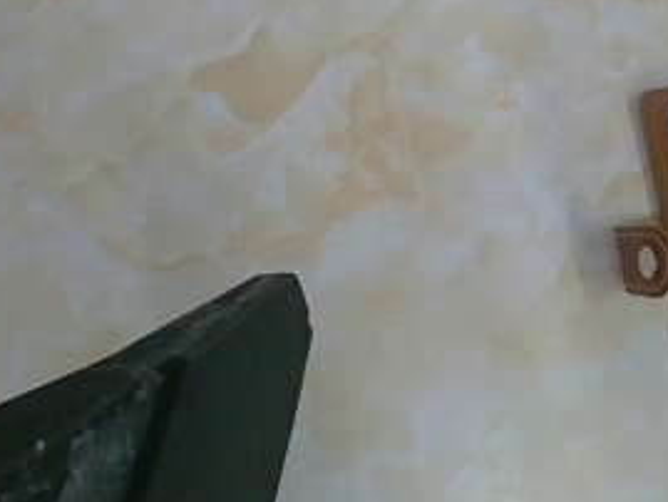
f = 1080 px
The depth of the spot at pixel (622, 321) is 13.4 in.
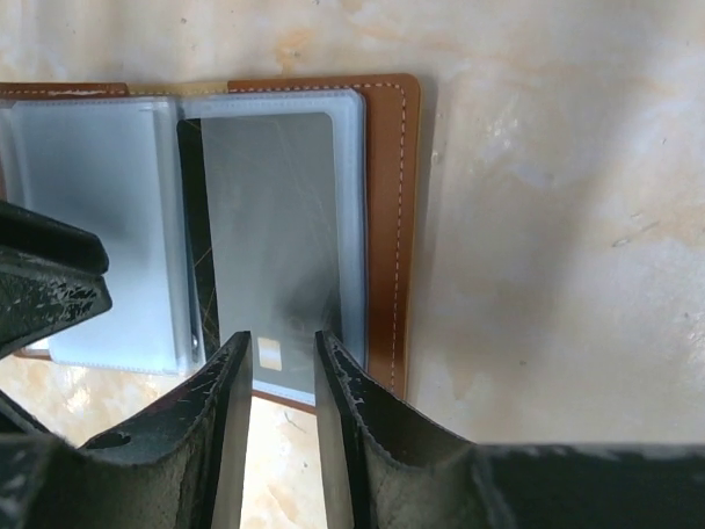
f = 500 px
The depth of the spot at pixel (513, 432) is 5.5 in.
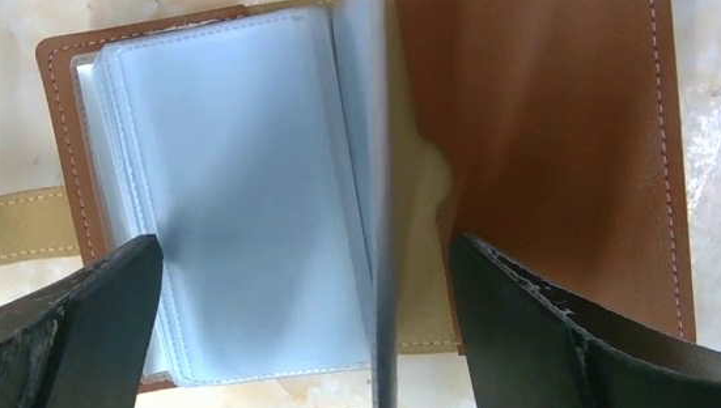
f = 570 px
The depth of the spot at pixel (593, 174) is 5.5 in.
